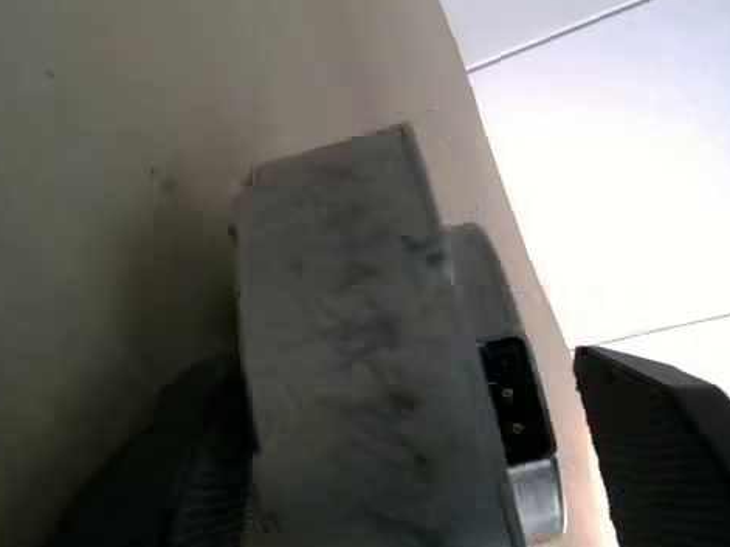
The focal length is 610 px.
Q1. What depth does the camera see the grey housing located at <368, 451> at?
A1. 75 mm

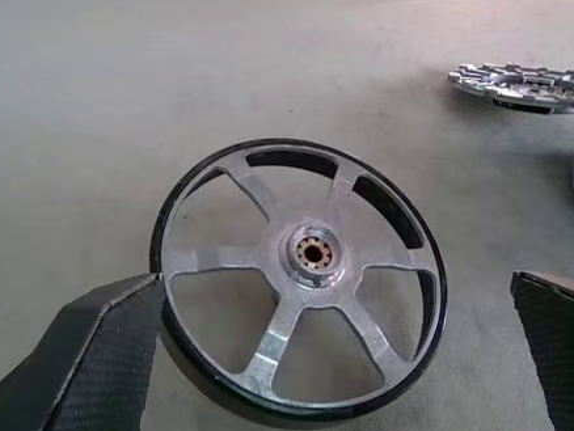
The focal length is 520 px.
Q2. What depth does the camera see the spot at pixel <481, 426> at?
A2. 127 mm

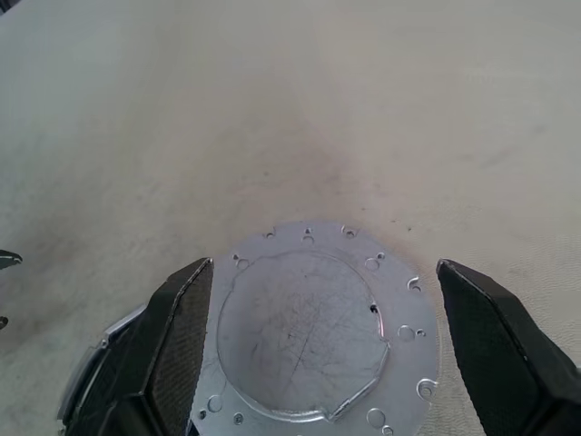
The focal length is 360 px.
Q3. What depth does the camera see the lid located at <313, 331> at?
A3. 125 mm

